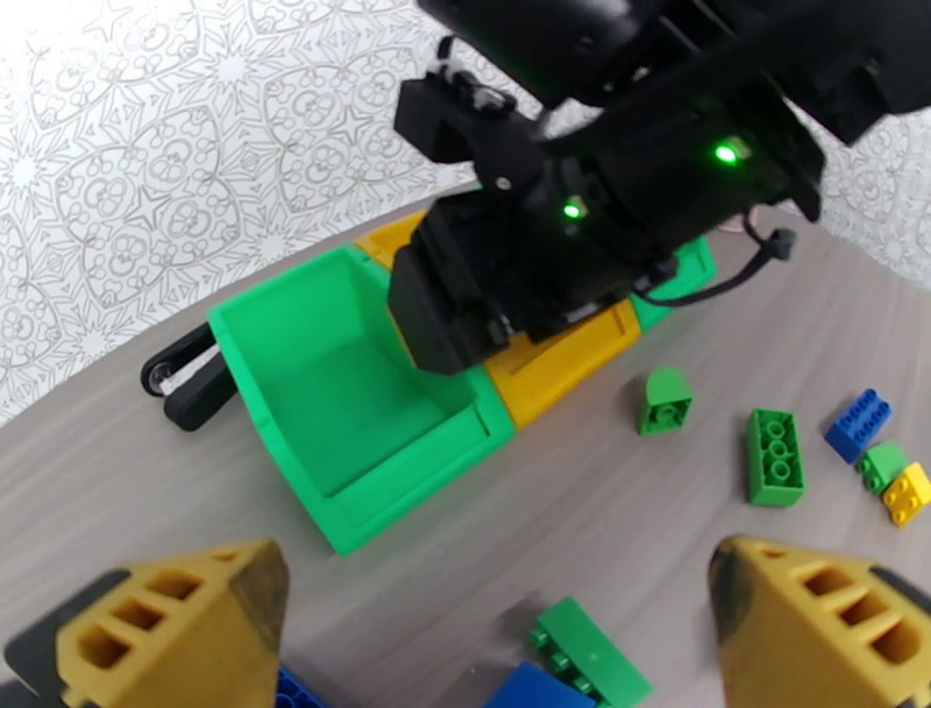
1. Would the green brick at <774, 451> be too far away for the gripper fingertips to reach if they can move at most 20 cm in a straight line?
yes
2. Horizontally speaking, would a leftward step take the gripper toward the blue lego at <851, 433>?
no
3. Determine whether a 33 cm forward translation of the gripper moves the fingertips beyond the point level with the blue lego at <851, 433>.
yes
